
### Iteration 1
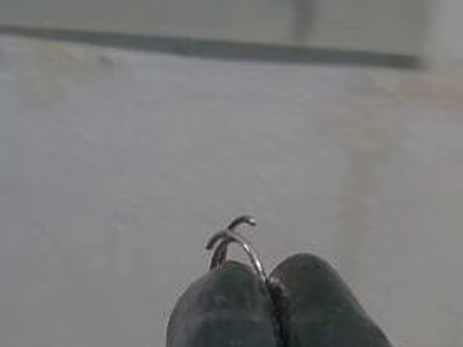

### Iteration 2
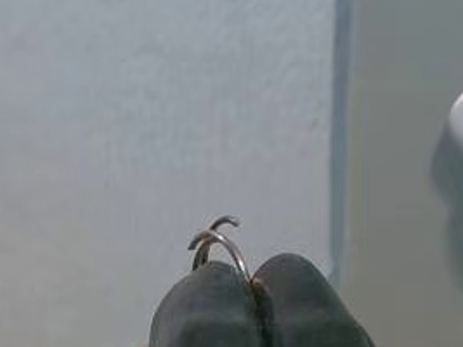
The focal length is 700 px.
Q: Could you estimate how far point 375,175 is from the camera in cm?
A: About 14.9 centimeters.
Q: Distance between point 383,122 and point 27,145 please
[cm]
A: About 13.0 centimeters.
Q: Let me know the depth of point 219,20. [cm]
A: About 18.1 centimeters.
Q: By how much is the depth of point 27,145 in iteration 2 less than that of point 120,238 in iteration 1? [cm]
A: 26.0 centimeters.
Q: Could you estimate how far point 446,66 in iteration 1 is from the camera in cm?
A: About 41.6 centimeters.
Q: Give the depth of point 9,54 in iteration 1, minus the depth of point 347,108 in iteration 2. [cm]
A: 32.2 centimeters.
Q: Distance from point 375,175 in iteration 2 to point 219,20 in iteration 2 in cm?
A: About 6.0 centimeters.
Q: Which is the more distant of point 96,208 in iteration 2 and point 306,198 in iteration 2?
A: Point 96,208 in iteration 2.
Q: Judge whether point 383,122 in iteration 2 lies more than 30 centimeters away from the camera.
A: No.
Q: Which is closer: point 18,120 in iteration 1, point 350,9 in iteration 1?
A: Point 350,9 in iteration 1.
